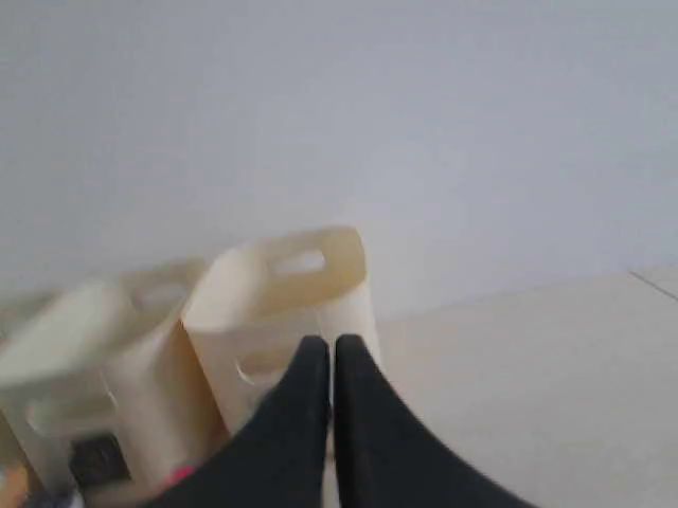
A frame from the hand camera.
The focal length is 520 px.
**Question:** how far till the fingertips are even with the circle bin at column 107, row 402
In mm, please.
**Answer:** 277 mm

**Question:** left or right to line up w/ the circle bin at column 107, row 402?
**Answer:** left

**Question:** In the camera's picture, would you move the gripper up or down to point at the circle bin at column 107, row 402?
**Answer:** down

